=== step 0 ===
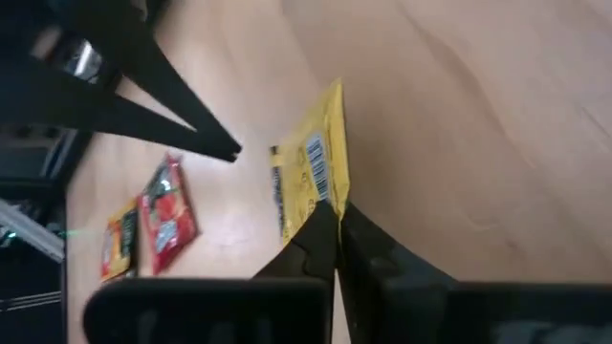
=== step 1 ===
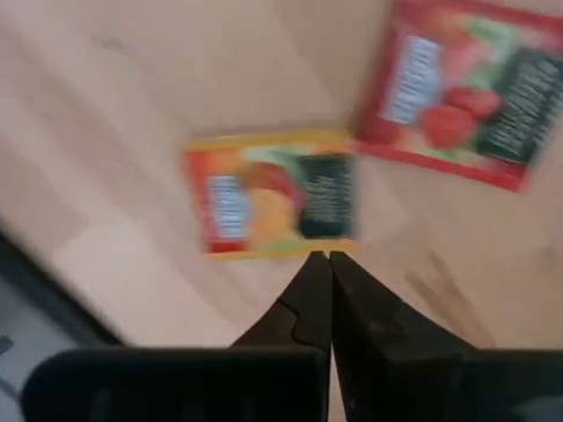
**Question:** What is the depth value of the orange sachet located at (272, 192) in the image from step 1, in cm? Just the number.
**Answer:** 17.4

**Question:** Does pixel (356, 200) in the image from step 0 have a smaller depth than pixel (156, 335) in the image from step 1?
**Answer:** Yes.

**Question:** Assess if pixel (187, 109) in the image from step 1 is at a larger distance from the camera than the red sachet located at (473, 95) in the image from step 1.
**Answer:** Yes.

